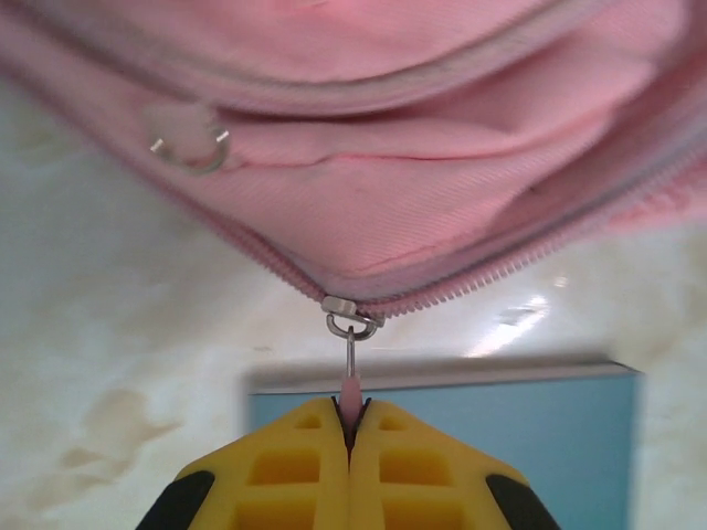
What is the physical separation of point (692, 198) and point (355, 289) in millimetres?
143

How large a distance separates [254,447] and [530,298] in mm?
134

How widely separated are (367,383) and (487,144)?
9.8 centimetres

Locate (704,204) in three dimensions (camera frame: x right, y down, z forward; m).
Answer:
(0.138, -0.025, 0.166)

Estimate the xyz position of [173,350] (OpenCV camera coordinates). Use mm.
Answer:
(-63, 30, 159)

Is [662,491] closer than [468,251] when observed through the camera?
No

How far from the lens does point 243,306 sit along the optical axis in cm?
15.9

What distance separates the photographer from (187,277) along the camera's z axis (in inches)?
6.13

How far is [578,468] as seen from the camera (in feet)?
0.58

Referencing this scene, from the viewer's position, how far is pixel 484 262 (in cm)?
12.0

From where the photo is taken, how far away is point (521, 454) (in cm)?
17.3

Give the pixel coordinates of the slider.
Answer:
(350, 315)

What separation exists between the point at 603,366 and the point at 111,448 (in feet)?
0.64

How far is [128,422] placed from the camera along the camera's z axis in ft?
0.53

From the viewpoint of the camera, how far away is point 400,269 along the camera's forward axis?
0.11 meters

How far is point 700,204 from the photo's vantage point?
0.17 meters

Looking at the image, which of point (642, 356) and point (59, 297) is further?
point (642, 356)

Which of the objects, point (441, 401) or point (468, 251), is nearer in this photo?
point (468, 251)
